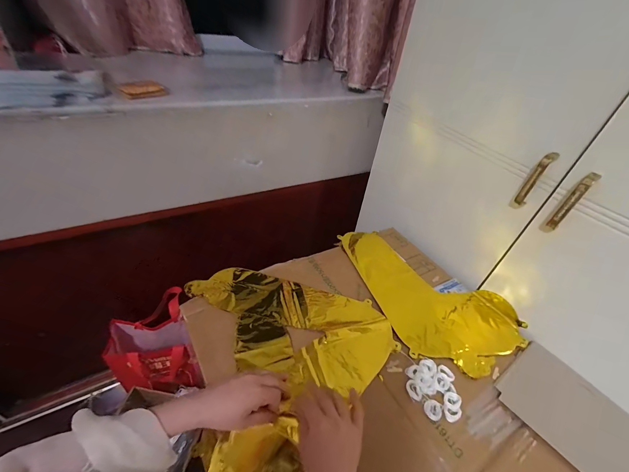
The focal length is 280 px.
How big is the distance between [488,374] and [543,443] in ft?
0.357

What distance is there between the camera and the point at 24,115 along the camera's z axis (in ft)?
1.661

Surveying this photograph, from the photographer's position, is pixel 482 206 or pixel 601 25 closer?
pixel 601 25

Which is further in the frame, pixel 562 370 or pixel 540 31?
pixel 562 370

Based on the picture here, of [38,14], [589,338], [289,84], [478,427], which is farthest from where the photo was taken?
[289,84]

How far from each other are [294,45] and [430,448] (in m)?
1.394

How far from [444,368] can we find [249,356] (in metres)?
0.344

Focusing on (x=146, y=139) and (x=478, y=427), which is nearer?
(x=478, y=427)

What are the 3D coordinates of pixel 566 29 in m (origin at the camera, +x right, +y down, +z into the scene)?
(0.424, -0.348, 0.477)

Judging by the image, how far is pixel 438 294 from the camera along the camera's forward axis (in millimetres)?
644

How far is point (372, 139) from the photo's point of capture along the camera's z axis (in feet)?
3.195

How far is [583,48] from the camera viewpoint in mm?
464

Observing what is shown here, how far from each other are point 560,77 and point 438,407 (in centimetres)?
59.9

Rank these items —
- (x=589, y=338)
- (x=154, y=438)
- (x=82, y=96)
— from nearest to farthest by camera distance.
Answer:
(x=154, y=438) < (x=589, y=338) < (x=82, y=96)

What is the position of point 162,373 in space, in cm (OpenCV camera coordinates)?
(-50.4, 45.7, 93.8)

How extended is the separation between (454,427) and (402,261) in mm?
352

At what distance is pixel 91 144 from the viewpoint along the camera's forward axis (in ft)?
1.982

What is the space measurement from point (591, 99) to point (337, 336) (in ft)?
1.903

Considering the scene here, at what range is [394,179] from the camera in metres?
0.821

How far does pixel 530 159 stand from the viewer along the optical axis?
53.0cm

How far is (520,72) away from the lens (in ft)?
1.786

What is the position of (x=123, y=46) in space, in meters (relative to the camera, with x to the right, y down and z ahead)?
(-0.728, -0.720, 1.079)

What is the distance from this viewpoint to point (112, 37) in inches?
40.53
